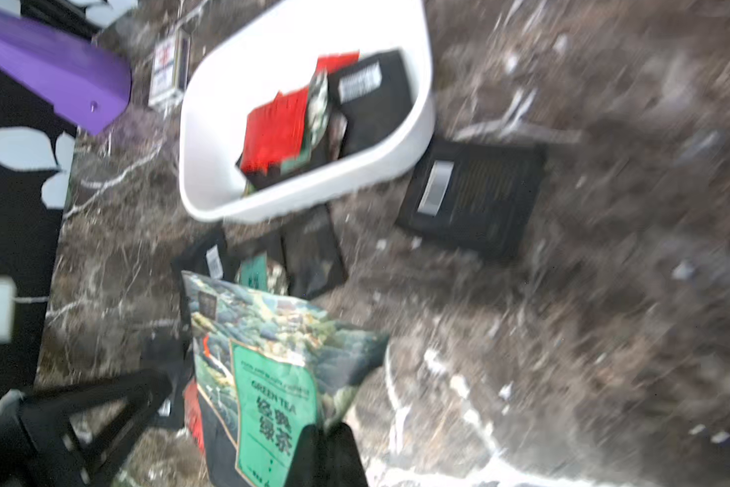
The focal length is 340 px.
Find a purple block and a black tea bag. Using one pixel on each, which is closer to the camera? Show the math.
Purple block: at (68, 71), depth: about 47.8 cm
Black tea bag: at (314, 257), depth: about 30.6 cm
Comparison: 30.6 < 47.8
Closer: black tea bag
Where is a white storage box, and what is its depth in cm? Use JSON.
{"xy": [357, 8], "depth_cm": 29.5}
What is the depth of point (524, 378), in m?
0.21
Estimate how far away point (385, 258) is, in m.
0.28
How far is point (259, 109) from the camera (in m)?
0.32
